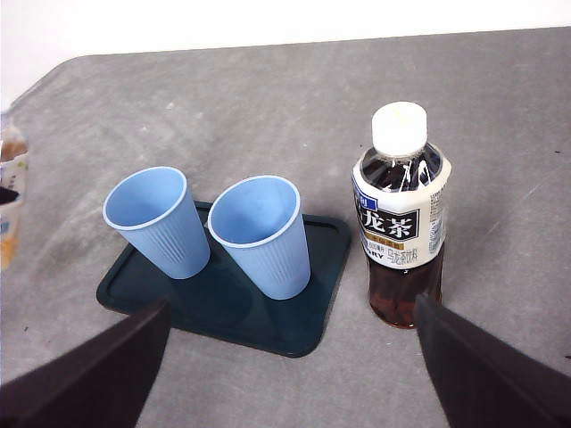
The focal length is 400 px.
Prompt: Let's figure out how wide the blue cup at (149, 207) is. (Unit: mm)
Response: Maybe 74 millimetres.

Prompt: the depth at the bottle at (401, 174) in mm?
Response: The bottle at (401, 174) sits about 237 millimetres away.

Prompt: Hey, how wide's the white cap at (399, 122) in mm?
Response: That'd be about 30 millimetres.

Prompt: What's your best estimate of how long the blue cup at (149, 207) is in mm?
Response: 118 millimetres, roughly.

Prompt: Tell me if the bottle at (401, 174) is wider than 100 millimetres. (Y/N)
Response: N

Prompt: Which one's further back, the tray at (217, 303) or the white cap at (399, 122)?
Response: The tray is more distant.

